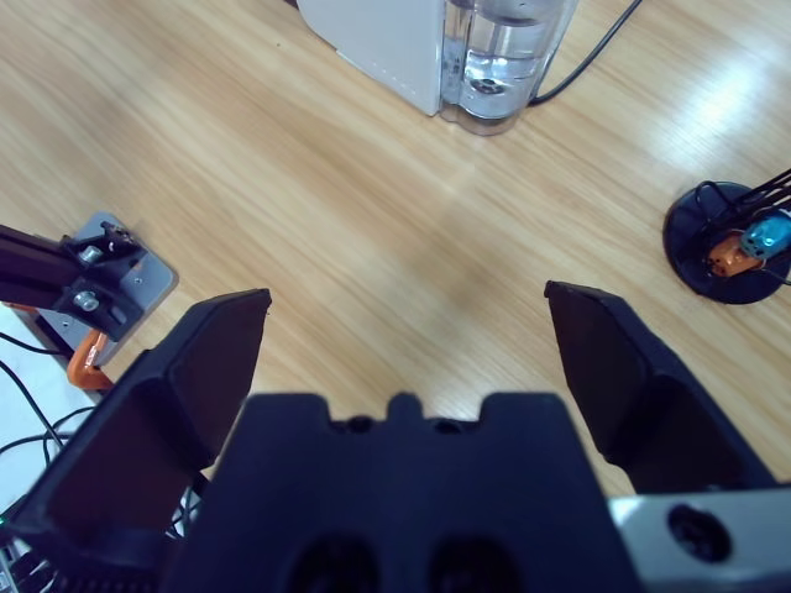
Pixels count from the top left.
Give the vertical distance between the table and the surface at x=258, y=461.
Around 10.6 inches.

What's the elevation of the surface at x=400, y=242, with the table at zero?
Around 0.0 inches.

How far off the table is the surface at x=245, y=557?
Around 10.9 inches.

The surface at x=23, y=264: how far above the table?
Around 3.6 inches.

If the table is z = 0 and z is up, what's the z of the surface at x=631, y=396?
Around 9.4 inches.

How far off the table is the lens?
Around 12.7 inches.

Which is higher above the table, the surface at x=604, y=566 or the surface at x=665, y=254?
The surface at x=604, y=566.

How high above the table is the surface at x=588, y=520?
Around 10.7 inches.

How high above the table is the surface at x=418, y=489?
Around 10.7 inches.

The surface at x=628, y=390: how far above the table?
Around 9.4 inches.

